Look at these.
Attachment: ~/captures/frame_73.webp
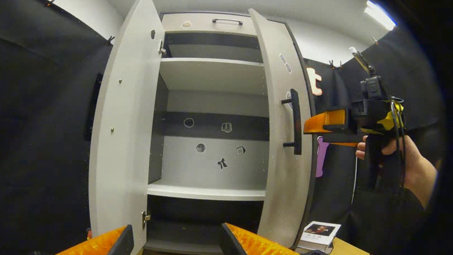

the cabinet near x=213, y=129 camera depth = 724 mm.
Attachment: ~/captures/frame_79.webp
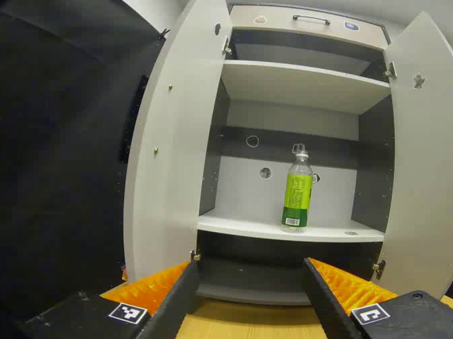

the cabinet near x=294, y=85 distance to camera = 535 mm.
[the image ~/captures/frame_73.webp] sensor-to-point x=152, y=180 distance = 517 mm.
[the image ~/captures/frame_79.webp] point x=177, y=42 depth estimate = 217 mm.
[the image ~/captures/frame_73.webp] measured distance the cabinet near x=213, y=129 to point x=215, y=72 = 264 mm.
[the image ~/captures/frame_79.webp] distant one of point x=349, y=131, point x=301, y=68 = Point x=349, y=131.
